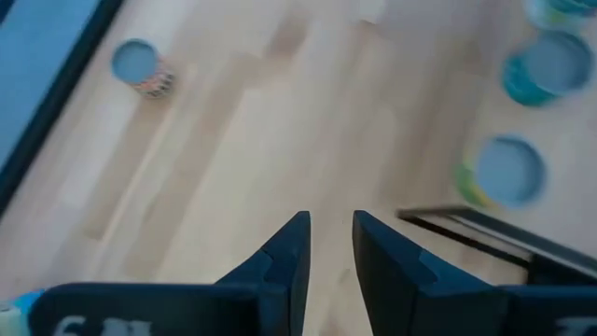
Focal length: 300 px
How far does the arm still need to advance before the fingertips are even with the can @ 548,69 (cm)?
19.8 cm

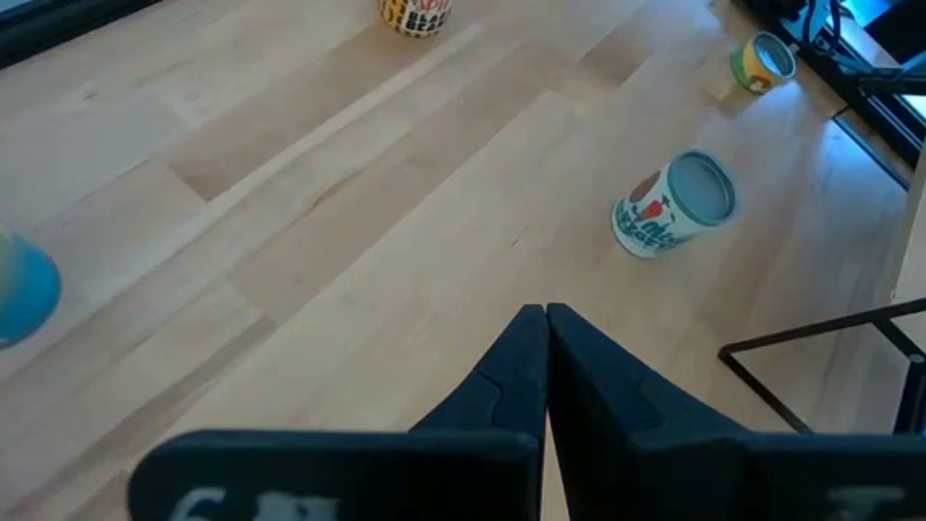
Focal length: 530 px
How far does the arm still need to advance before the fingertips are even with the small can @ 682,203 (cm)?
28.8 cm

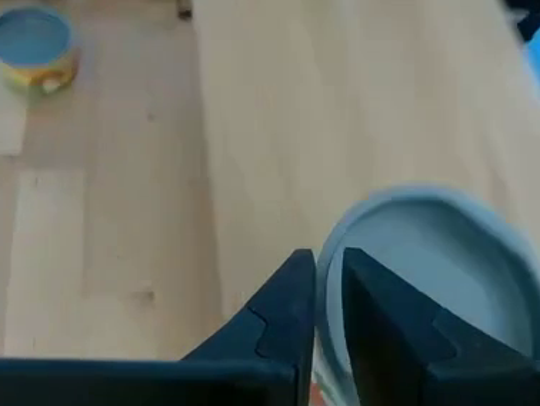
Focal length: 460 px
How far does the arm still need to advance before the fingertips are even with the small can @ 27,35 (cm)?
28.6 cm

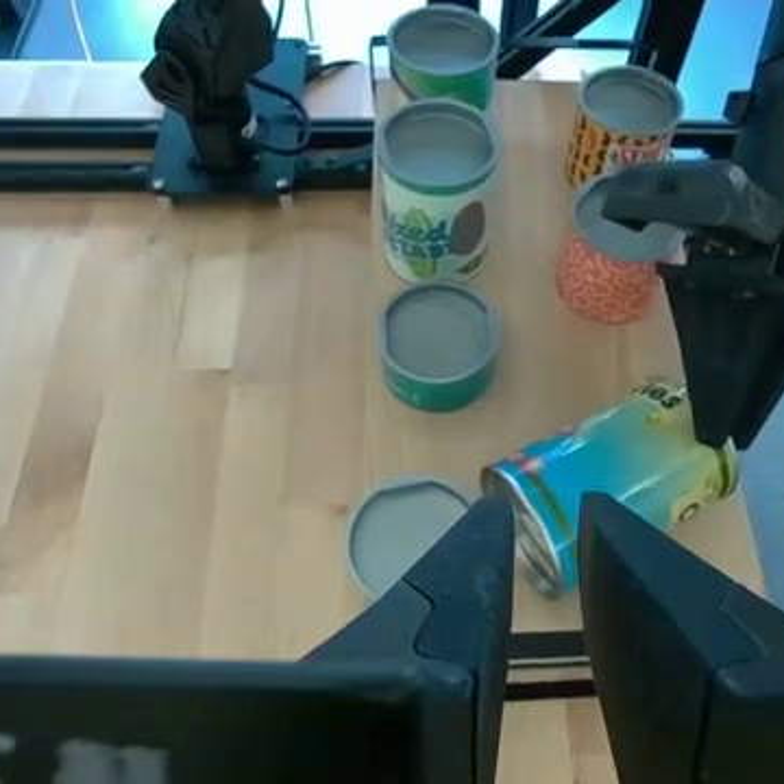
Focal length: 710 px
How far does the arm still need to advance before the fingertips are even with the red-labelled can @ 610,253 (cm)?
28.1 cm

